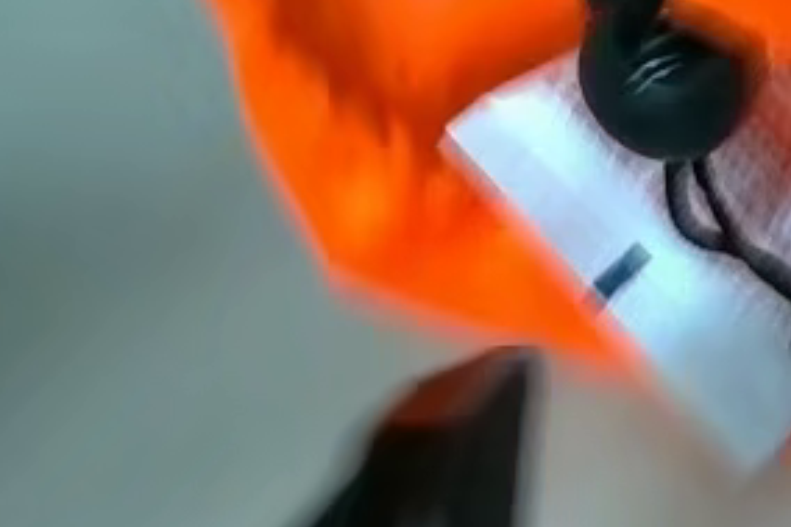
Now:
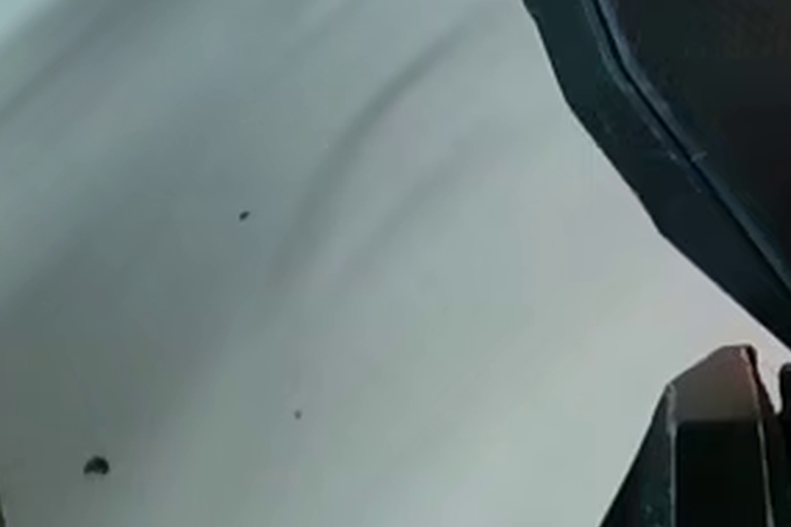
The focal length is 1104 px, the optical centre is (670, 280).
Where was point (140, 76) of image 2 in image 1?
out of view
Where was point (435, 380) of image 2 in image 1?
out of view
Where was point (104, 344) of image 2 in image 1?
out of view
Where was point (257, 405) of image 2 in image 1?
out of view
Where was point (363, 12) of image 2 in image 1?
out of view
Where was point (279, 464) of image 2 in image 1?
out of view
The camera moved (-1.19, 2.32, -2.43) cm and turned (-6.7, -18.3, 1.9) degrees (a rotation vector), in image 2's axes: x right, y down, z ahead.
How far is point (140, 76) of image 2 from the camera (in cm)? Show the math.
In image 1: out of view, so can't triangulate
Depth by eye ≈ 30.7 cm
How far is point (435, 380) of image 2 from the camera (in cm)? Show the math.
In image 1: out of view, so can't triangulate
Depth by eye ≈ 20.9 cm
